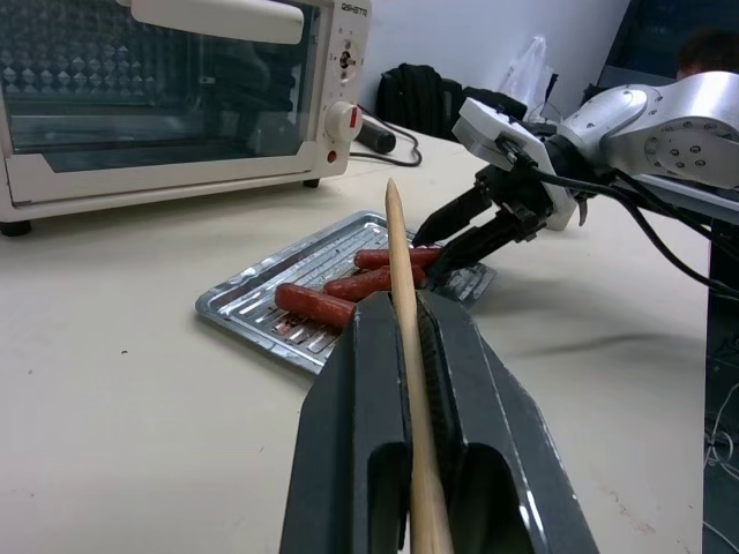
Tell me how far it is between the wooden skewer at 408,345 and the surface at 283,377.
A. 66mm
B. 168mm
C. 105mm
B.
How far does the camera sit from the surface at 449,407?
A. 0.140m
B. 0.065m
B.
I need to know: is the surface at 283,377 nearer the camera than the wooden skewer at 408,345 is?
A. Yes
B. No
B.
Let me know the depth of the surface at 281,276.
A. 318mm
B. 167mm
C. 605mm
A.
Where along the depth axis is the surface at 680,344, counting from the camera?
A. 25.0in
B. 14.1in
B.
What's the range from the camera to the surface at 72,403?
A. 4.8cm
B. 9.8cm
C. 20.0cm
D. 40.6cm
C.
